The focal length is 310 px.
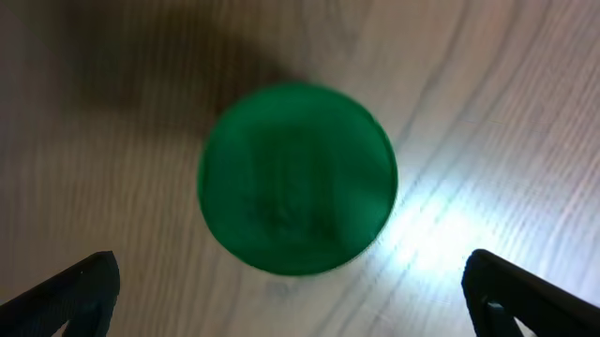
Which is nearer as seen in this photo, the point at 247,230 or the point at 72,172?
the point at 247,230

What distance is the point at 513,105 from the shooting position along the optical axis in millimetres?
179

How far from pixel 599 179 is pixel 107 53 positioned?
305 mm

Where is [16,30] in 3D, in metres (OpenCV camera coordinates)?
(-0.145, -0.071, 0.156)

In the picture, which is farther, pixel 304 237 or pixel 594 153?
pixel 594 153

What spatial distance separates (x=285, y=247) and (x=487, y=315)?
0.061 meters

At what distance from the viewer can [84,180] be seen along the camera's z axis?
0.579ft

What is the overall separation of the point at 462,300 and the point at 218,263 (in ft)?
0.554

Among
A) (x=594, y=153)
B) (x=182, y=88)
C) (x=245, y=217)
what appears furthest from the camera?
(x=594, y=153)

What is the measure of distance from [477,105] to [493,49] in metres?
0.032

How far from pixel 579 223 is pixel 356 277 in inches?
6.01

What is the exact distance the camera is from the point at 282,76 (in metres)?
0.169

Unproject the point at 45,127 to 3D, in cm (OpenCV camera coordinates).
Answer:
(-14.1, -2.2, 16.8)

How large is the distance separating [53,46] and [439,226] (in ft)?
0.804

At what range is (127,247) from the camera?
0.617 feet

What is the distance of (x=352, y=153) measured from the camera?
0.096 m

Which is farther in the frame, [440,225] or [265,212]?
[440,225]

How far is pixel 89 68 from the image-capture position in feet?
0.533

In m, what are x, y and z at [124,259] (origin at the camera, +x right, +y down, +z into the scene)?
(-0.109, 0.058, 0.190)

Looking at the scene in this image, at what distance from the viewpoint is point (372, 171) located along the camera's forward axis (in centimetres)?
9.8

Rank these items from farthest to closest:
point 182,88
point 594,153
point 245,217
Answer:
point 594,153
point 182,88
point 245,217

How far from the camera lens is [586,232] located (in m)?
0.202

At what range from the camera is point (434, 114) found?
178 millimetres
